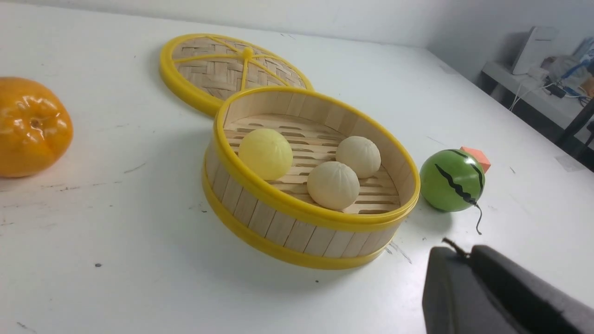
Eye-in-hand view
estimated depth of the point at column 220, row 31	29.0 in.
estimated 3D distance, the point at column 353, row 35 to the point at column 545, row 253	24.2 in.
the point at column 545, row 253 camera depth	21.7 in.
the point at column 353, row 35 distance from viewpoint	37.7 in.
